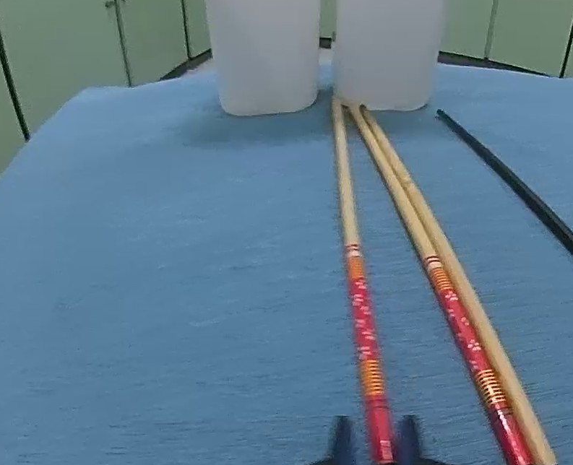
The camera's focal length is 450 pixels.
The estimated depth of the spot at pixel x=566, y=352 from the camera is 129mm.
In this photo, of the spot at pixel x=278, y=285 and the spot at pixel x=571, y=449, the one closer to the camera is the spot at pixel x=571, y=449.
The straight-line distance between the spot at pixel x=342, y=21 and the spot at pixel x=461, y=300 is 186mm.
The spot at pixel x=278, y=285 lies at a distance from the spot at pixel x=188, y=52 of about 2060mm.
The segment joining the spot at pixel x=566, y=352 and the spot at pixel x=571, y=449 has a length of 39mm.
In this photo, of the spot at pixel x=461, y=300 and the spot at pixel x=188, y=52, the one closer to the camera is the spot at pixel x=461, y=300.
